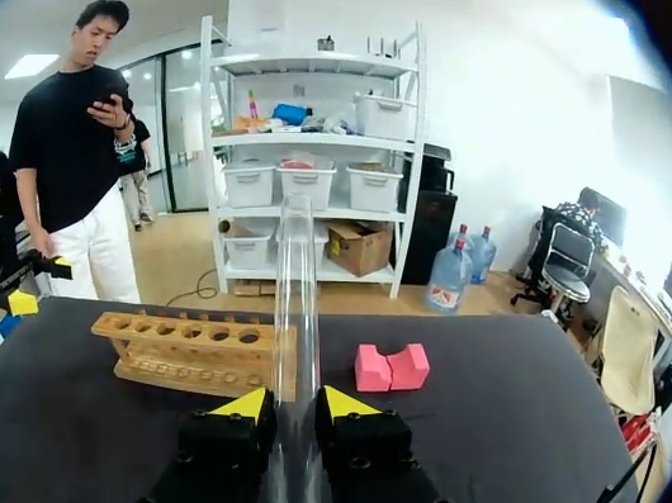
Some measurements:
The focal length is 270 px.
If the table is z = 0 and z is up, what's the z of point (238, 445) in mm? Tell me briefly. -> It's 185 mm up.
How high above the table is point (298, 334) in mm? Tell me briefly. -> It's 178 mm up.
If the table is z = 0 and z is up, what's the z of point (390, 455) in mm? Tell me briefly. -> It's 185 mm up.
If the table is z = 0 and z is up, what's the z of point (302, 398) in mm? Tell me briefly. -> It's 164 mm up.
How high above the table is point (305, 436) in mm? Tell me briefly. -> Its height is 156 mm.
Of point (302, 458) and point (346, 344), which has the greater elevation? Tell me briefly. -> Point (302, 458) is higher.
